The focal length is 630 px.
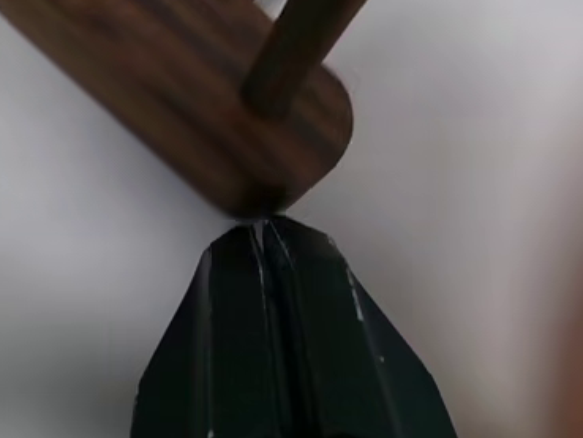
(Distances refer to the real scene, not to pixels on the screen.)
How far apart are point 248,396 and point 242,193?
4.1cm

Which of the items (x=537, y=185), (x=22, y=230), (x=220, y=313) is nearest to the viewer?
(x=220, y=313)

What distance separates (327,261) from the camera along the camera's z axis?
0.08 metres

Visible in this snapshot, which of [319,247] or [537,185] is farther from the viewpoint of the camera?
[537,185]

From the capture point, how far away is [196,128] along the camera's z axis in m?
0.10

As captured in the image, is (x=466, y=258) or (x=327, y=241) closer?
(x=327, y=241)

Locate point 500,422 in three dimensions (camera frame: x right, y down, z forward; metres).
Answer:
(0.033, 0.033, 0.106)

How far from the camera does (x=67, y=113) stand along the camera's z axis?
0.339ft

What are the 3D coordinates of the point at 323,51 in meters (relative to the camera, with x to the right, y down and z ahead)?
(0.004, -0.022, 0.083)

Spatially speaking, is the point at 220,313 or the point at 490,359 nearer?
the point at 220,313

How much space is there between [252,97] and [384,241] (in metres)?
0.04

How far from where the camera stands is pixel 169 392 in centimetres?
6.2

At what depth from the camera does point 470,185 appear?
4.62 inches

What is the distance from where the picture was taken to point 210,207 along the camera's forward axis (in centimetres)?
10.5

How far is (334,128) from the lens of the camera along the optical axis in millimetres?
99

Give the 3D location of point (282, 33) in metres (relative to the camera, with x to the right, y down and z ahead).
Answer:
(-0.001, -0.024, 0.082)

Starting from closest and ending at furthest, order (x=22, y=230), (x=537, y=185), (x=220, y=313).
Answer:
(x=220, y=313)
(x=22, y=230)
(x=537, y=185)

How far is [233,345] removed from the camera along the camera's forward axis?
66 millimetres

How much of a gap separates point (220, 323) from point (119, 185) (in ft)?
0.15

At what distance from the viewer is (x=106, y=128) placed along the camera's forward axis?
0.10 meters
